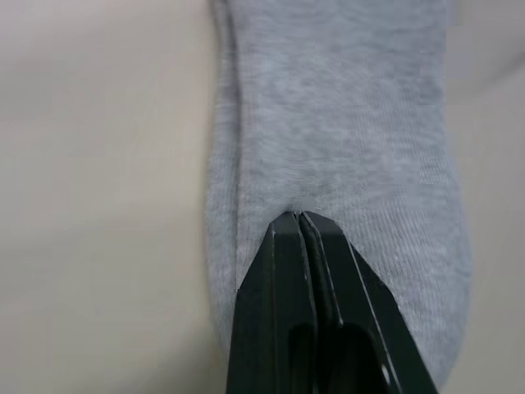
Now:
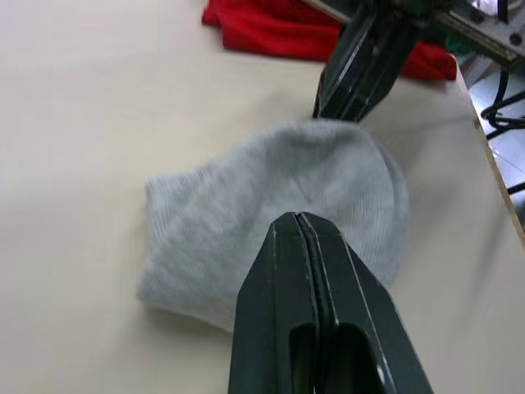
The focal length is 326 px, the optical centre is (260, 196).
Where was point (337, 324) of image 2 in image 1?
on the gripper
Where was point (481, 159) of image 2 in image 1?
out of view
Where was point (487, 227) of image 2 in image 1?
out of view
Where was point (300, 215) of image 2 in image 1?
on the gripper
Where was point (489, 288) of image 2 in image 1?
out of view
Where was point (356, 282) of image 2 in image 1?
on the gripper
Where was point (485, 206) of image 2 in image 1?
out of view
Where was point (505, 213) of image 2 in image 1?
out of view
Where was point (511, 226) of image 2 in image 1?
out of view
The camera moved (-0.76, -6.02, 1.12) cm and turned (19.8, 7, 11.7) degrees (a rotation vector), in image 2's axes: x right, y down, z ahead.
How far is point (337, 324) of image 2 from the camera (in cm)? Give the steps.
Same point in image 1: it moves with the camera, so can't triangulate
Depth by eye ≈ 5.7 cm
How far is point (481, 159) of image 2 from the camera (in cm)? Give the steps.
Same point in image 1: out of view, so can't triangulate
Depth by eye ≈ 20.5 cm
